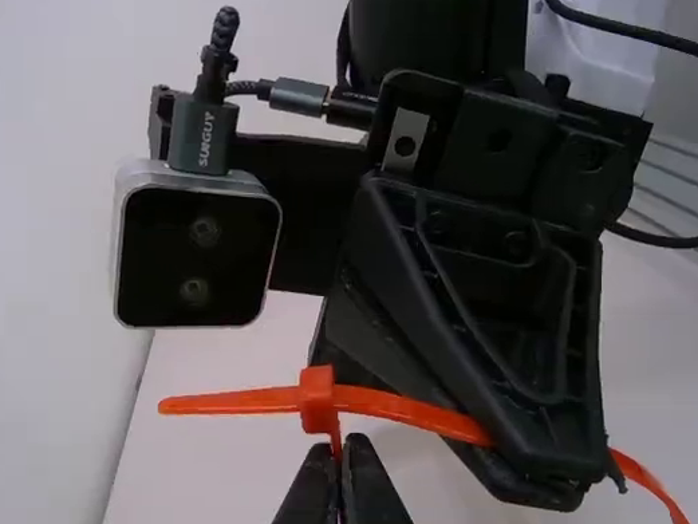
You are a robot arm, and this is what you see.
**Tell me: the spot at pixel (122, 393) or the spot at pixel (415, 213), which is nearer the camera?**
the spot at pixel (415, 213)

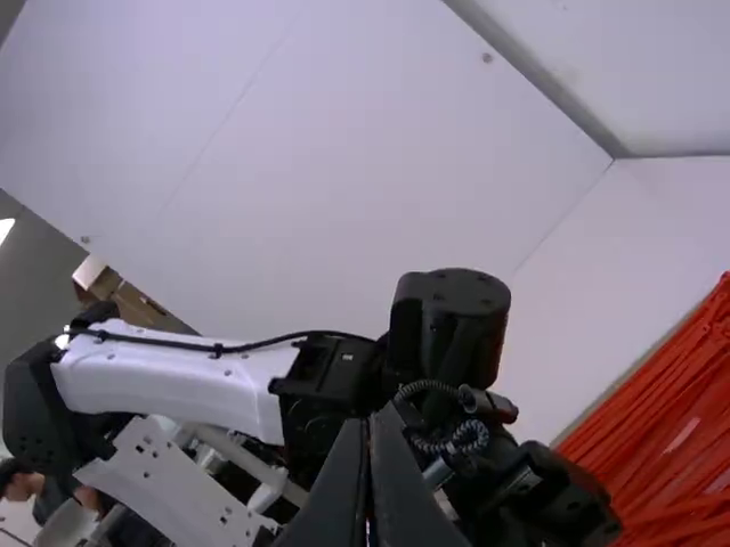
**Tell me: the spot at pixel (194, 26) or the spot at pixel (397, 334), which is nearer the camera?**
the spot at pixel (397, 334)

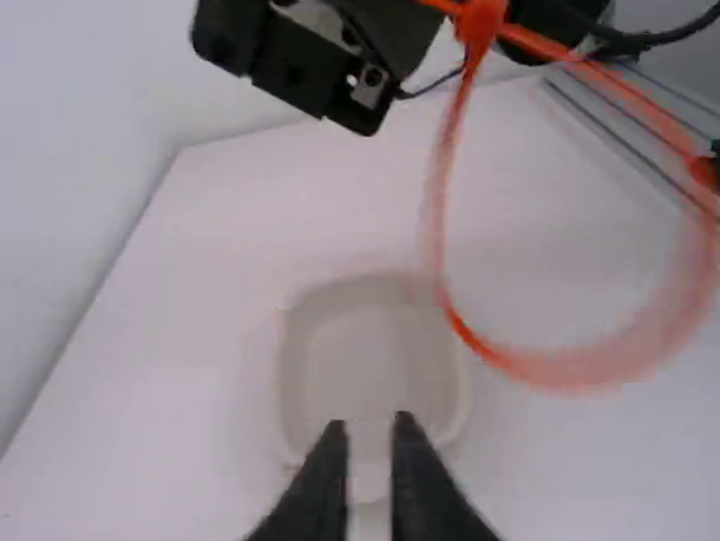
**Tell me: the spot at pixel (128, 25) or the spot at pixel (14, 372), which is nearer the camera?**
the spot at pixel (14, 372)

